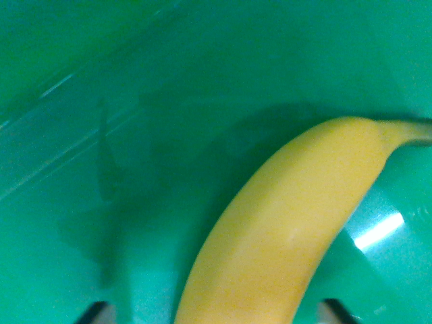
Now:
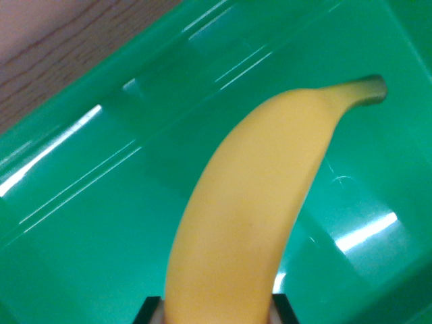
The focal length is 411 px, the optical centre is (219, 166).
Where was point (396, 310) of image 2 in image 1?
out of view
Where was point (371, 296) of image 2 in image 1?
out of view
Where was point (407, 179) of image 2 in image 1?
out of view
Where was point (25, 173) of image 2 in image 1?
out of view
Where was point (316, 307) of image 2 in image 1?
out of view
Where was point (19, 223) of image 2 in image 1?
out of view
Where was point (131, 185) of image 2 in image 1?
[24, 185]
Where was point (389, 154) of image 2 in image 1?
out of view
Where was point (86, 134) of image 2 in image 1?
out of view
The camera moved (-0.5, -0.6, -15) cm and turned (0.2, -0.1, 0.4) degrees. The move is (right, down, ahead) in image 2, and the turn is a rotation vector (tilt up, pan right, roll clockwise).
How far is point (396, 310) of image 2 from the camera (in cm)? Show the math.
In image 1: out of view, so can't triangulate
Depth by eye ≈ 32.2 cm
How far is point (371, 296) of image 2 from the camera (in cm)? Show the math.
In image 1: out of view, so can't triangulate
Depth by eye ≈ 32.0 cm
